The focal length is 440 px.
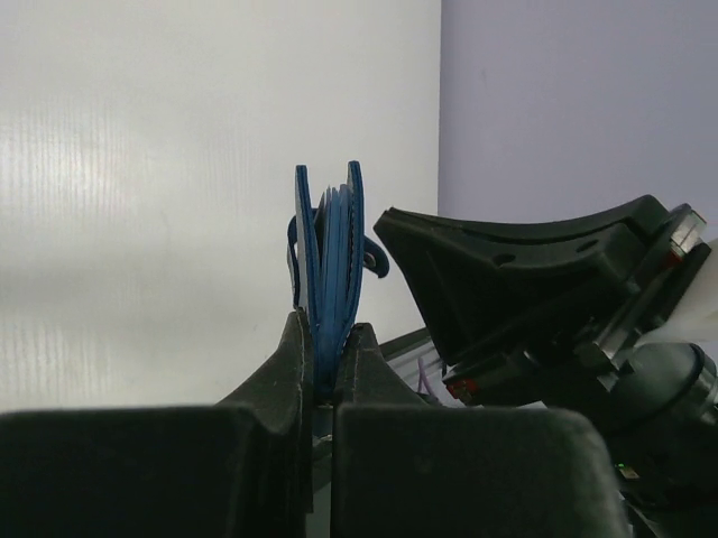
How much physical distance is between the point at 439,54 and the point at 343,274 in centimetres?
78.0

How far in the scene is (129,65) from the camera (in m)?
0.336

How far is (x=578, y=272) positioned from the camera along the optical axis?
0.465ft

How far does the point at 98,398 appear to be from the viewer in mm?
332

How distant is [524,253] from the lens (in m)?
0.164

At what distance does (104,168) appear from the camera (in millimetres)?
326

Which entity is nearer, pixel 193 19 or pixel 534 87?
pixel 193 19

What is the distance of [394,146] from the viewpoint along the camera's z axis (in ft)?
2.203

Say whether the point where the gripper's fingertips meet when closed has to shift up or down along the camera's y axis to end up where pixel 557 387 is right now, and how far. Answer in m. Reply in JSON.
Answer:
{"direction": "down", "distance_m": 0.022}

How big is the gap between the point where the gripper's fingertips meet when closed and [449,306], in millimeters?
76

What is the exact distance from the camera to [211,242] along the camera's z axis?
40.9 cm

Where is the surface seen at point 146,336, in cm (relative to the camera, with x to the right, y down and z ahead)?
(-17.8, 5.2, 36.1)

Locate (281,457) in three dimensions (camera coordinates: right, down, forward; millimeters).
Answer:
(-8, 19, 45)

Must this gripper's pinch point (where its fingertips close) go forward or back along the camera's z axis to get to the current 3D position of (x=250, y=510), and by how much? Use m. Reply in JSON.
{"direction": "back", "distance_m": 0.107}

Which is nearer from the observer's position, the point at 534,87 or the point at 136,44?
the point at 136,44

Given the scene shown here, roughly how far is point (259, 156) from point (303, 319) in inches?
14.16

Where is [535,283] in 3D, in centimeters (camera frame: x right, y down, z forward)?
(6.3, 0.3, 15.8)

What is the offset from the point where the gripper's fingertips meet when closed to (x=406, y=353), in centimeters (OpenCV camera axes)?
(8.2, 11.6, 59.8)

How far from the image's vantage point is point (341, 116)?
56.0cm

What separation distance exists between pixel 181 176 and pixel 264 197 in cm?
9.9

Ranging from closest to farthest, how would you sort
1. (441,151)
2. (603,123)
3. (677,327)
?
(677,327), (603,123), (441,151)

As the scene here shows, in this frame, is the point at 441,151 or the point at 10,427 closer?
the point at 10,427

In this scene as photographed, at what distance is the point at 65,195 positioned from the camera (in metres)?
0.305

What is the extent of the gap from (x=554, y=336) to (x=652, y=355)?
3.2 centimetres

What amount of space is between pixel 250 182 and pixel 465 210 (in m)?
0.484

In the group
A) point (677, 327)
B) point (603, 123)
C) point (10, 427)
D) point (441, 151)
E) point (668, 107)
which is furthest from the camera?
point (441, 151)

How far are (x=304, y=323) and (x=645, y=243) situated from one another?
115 millimetres
